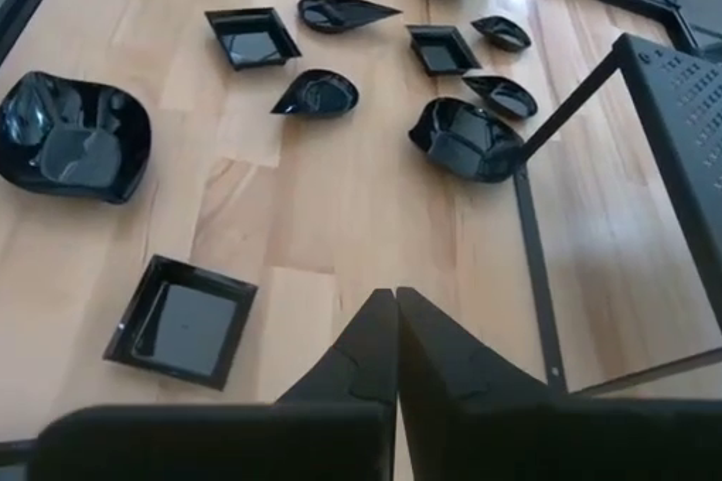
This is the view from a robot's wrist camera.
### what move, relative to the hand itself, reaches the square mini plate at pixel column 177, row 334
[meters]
Left by 0.107 meters, then down by 0.087 meters, then forward by 0.121 meters.

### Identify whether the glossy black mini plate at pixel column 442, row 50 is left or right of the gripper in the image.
Right.

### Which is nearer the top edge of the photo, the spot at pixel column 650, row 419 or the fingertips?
The fingertips.

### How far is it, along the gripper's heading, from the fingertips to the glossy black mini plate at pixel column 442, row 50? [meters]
0.395 meters.

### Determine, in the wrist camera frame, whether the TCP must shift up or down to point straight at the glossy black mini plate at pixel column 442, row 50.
Up.

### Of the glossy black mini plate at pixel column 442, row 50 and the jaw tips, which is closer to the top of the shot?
The glossy black mini plate at pixel column 442, row 50.

